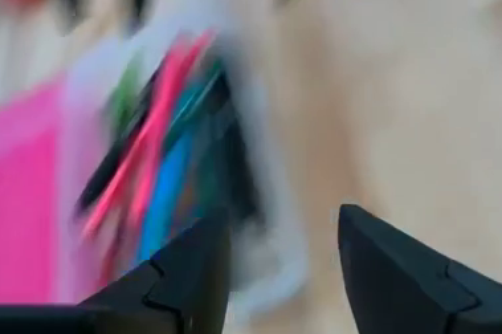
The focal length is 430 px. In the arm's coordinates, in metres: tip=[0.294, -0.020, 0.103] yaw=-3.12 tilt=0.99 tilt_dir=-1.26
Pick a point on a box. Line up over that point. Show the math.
Box: pixel (278, 268)
Going straight down, the gripper lands at: (368, 318)
Gap right in the image ≈ -0.042 m
Gap up in the image ≈ 0.028 m
Image right, in the arm's axes = (cos(yaw), sin(yaw)) = (cos(-3.12), sin(-3.12)) = (-1.000, -0.022)
Image up, in the arm's axes = (-sin(yaw), cos(yaw)) = (0.022, -1.000)
Move = gap right × image right + gap up × image up = -0.042 × (-1.000, -0.022) + 0.028 × (0.022, -1.000) = (0.043, -0.027) m
Target = tip + move = (0.294, -0.020) + (0.043, -0.027) = (0.337, -0.047) m
Distance to move = √(0.043² + (-0.027)²) = 0.051 m
Lined up already (within 0.02 m)? 0.051 ≥ 0.02, so no
